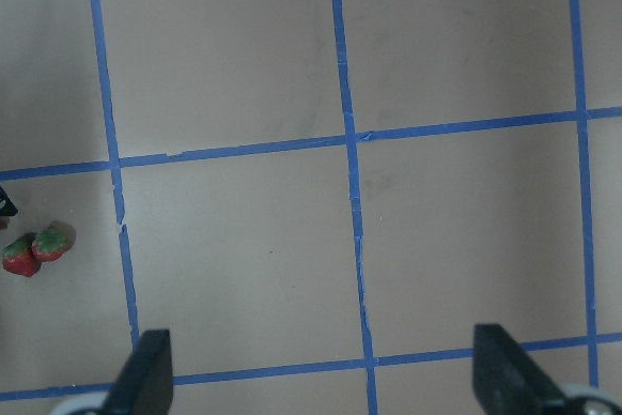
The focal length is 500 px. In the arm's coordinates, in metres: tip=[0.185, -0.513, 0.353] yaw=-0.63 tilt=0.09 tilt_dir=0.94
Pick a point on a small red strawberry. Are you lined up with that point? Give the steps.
Small red strawberry: at (19, 260)
Spot straight below the gripper: (297, 212)
Error right in the image ≈ -0.277 m
Error up in the image ≈ -0.039 m
Image right, in the arm's axes = (cos(yaw), sin(yaw)) = (cos(-0.63), sin(-0.63)) = (0.808, -0.589)
Image up, in the arm's axes = (-sin(yaw), cos(yaw)) = (0.589, 0.808)
Move = error right * image right + error up * image up = -0.277 * (0.808, -0.589) + (-0.039) * (0.589, 0.808) = (-0.247, 0.132) m
New position = tip + move = (0.185, -0.513) + (-0.247, 0.132) = (-0.062, -0.381) m
Length of the move = sqrt((-0.247)^2 + 0.132^2) = 0.280 m
Lined up (within 0.02 m)? 0.280 >= 0.02, so no
